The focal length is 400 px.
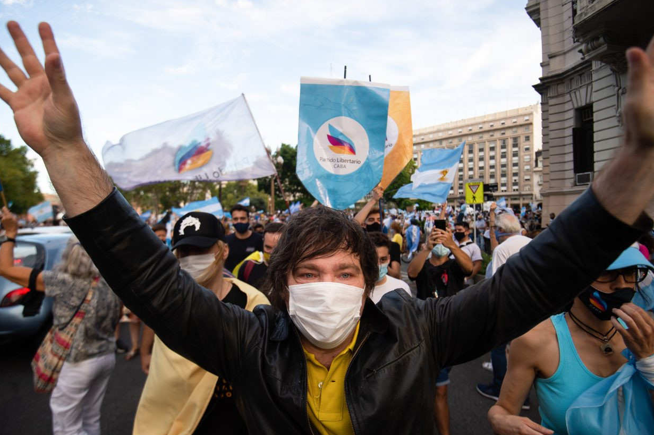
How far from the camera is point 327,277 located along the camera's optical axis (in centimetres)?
148

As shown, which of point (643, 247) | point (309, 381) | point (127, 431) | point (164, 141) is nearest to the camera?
point (309, 381)

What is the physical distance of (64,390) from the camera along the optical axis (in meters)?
2.81

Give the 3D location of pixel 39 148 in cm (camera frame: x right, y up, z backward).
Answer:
(-76, 18, -107)

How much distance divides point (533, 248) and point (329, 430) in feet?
2.89

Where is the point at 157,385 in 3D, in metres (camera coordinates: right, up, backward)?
(-0.87, -0.87, -2.08)

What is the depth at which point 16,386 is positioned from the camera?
4.78m

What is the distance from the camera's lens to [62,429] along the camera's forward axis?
2771 mm

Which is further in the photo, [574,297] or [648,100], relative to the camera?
[574,297]

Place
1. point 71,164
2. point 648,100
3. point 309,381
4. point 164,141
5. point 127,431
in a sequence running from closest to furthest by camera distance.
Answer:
point 648,100 → point 71,164 → point 309,381 → point 127,431 → point 164,141

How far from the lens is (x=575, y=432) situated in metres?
1.74

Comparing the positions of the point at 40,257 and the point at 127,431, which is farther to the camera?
the point at 40,257

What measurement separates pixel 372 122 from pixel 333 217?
2.80 meters

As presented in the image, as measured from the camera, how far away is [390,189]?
4964 cm

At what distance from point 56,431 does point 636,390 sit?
135 inches

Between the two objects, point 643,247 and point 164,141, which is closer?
point 643,247

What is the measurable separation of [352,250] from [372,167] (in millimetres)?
2734

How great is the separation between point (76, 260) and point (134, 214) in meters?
2.48

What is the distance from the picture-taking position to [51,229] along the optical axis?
7.80 metres

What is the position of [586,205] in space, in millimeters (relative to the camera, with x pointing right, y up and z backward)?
(671, 30, -1008)

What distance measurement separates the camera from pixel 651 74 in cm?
87

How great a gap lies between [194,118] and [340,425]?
20.7ft

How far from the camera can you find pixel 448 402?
415 centimetres
